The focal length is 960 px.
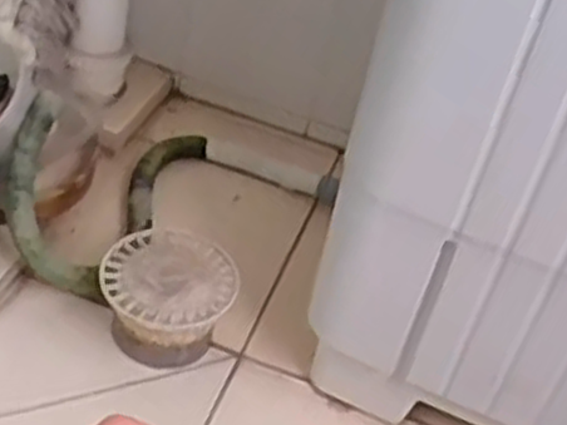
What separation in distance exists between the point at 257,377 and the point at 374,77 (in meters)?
0.409

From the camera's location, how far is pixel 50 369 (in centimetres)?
100.6

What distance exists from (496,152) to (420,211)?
105mm

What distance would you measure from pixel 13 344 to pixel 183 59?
565 mm

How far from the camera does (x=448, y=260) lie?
2.813 ft

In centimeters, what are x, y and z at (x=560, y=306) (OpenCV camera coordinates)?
(24.1, 8.1, 83.7)

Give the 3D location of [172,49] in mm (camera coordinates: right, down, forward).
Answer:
(-165, -243, 1415)

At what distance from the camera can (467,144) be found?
75.9 centimetres

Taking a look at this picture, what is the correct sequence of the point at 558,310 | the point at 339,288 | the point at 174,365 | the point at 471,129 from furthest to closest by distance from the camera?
1. the point at 174,365
2. the point at 339,288
3. the point at 558,310
4. the point at 471,129

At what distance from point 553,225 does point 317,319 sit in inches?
10.60

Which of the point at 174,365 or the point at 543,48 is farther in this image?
the point at 174,365

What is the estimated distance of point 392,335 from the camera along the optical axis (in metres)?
0.934

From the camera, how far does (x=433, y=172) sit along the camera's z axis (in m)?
0.798

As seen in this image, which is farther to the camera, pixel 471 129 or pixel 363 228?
pixel 363 228

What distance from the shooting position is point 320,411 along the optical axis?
3.380 ft

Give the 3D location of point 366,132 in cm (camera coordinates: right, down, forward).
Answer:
(7.1, -6.8, 80.9)

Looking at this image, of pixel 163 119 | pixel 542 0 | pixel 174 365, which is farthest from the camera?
pixel 163 119

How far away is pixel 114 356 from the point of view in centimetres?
102.3

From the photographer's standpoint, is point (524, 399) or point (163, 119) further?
point (163, 119)

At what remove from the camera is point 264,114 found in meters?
1.464

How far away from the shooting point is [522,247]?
2.671ft

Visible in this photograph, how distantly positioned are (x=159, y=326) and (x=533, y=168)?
1.369 feet

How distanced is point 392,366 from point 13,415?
375 millimetres
